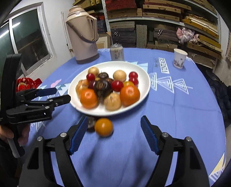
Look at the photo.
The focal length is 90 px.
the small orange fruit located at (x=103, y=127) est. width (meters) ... 0.04
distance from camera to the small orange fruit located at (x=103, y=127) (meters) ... 0.16
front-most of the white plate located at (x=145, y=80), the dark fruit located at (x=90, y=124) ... dark fruit
